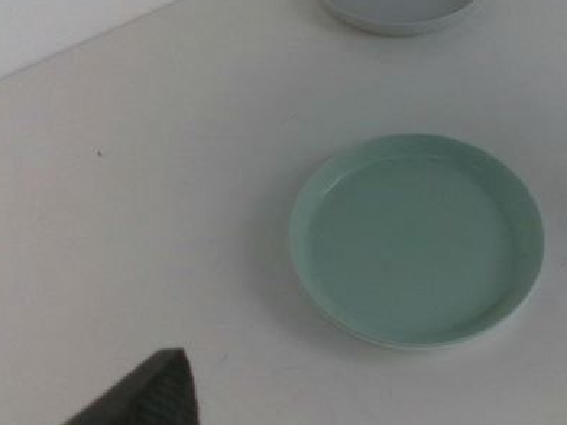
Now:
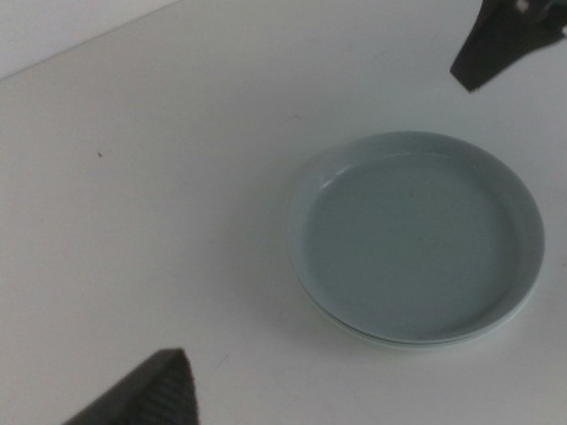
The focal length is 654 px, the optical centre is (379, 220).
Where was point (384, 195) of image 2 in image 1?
[384, 196]
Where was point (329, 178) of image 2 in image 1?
[329, 179]
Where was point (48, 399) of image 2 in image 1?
[49, 400]
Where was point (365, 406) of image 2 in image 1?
[365, 407]
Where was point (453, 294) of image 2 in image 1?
[453, 294]
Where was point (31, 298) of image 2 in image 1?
[31, 299]
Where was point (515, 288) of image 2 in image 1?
[515, 289]
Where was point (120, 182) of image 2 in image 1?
[120, 183]
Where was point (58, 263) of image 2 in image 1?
[58, 264]
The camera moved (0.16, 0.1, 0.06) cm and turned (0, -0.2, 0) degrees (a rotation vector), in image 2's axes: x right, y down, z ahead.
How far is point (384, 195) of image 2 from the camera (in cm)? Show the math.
Same point in image 1: (384, 196)
Lens distortion: small
Corrected for the turn = (384, 196) rotated by (0, 0.2, 0) degrees = (386, 196)
Parallax in x = 386 - 384 = 2 px, too small to triangulate
Depth by eye ≈ 50.6 cm
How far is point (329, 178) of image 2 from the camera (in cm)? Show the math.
Same point in image 1: (329, 179)
Lens distortion: small
Corrected for the turn = (329, 179) rotated by (0, 0.2, 0) degrees = (331, 179)
Parallax in x = 331 - 329 = 2 px, too small to triangulate
Depth by eye ≈ 51.0 cm
